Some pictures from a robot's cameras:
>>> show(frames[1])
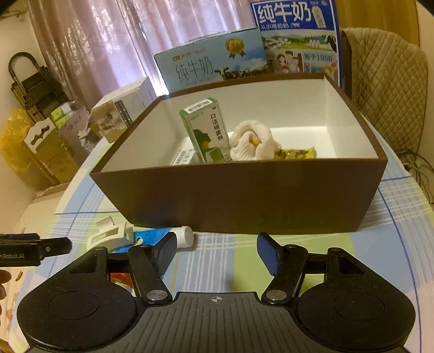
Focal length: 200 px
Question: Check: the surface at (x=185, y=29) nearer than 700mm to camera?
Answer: No

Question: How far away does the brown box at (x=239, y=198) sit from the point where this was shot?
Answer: 202mm

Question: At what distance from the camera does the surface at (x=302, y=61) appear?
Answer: 422mm

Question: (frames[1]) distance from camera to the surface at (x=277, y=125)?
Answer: 387mm

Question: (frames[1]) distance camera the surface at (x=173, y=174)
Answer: 196mm

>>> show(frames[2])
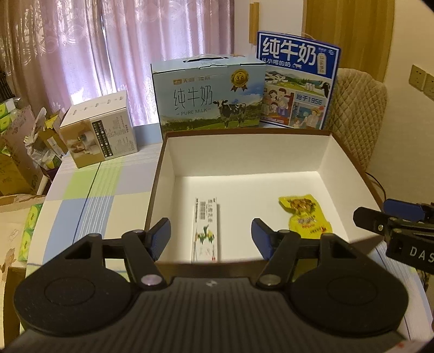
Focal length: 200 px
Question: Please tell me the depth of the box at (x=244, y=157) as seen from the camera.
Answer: 405mm

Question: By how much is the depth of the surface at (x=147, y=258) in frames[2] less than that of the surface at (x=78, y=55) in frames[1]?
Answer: 1058mm

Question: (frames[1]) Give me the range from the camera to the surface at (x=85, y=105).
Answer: 1480mm

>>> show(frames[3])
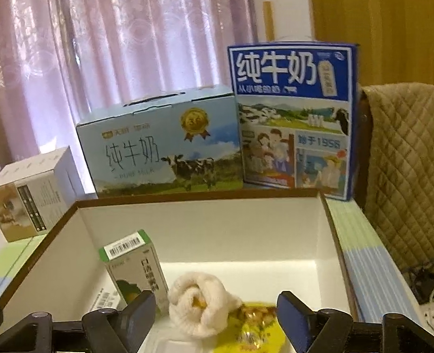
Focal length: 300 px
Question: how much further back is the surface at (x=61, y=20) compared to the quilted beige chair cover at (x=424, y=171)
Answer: 608mm

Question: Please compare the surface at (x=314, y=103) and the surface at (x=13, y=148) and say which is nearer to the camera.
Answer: The surface at (x=314, y=103)

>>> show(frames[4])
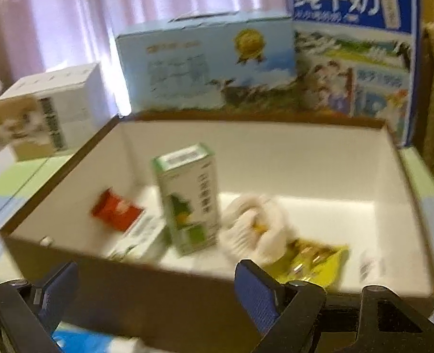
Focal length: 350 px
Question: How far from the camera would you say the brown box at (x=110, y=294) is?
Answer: 255mm

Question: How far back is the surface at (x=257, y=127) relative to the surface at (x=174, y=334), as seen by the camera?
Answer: 153mm

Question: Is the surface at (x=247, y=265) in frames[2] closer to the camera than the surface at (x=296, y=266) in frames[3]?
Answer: Yes

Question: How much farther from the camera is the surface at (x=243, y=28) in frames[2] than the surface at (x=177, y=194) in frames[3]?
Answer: 525mm

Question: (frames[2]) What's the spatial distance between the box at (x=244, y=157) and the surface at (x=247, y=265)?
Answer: 251mm

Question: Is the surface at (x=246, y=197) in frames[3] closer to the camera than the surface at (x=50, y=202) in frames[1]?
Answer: Yes

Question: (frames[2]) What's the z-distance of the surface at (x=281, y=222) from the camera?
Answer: 352mm

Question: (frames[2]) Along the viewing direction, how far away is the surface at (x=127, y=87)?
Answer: 1250mm

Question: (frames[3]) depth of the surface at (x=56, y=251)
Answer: 350mm

